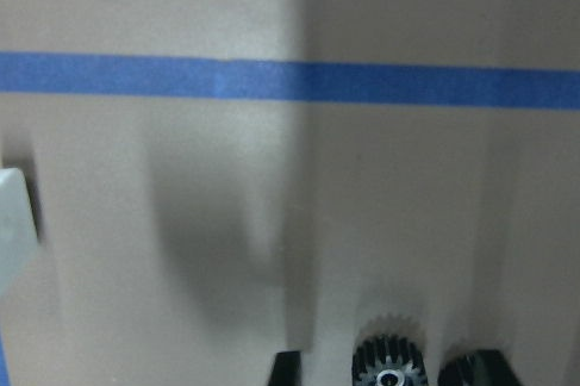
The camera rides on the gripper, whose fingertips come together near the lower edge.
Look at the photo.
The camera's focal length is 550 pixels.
Find: distance between gripper tips and the small black bearing gear at x=387, y=362. (in centimeters) Answer: 0.7
